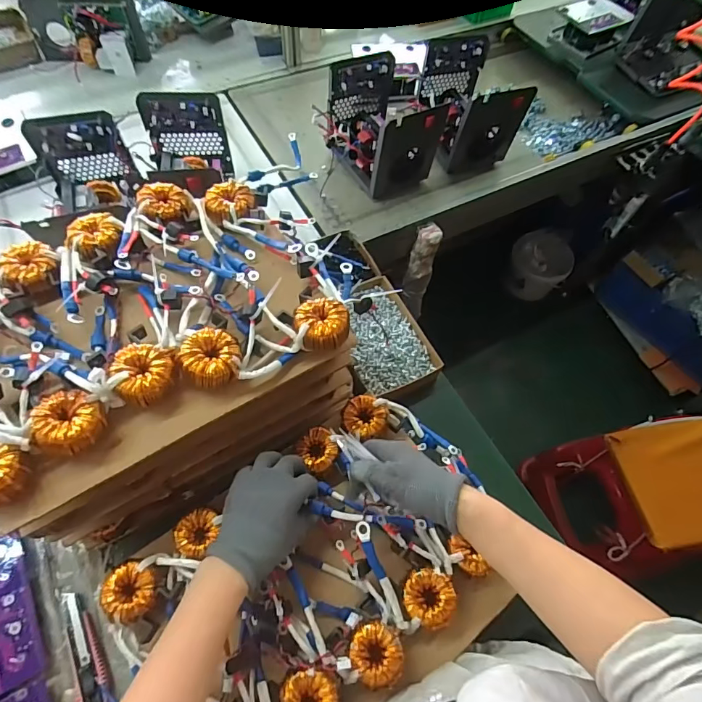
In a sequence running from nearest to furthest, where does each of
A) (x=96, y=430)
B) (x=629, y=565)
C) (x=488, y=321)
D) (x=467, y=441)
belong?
(x=96, y=430)
(x=467, y=441)
(x=629, y=565)
(x=488, y=321)

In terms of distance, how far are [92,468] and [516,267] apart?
1.576 meters

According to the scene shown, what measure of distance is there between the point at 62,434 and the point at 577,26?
5.165 feet

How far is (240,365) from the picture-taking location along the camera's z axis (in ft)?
1.500

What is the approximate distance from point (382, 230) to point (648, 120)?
0.794 meters

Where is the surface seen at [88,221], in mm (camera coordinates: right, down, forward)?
(-317, -156, 519)

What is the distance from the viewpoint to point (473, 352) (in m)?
1.841

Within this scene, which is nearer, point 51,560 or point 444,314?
point 51,560

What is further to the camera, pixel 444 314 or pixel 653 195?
pixel 444 314

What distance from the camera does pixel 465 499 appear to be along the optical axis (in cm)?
40.9

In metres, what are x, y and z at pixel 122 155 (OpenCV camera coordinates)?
(-0.426, -0.365, 0.803)

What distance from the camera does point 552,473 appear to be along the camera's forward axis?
4.126 ft

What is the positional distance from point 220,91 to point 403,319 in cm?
82.2

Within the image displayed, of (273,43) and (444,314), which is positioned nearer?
(273,43)

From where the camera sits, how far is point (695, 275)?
4.726 ft

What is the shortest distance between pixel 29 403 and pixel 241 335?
21.1 centimetres

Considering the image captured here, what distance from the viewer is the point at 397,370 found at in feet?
2.312

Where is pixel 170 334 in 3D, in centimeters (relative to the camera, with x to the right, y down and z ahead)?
(-19.4, -1.8, 46.2)

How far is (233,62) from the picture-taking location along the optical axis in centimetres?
116.8

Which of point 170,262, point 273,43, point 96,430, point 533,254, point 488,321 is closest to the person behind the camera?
point 96,430

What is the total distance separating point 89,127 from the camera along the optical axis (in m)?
0.741

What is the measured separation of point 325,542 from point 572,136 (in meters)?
1.213

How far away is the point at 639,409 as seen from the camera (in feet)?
5.261
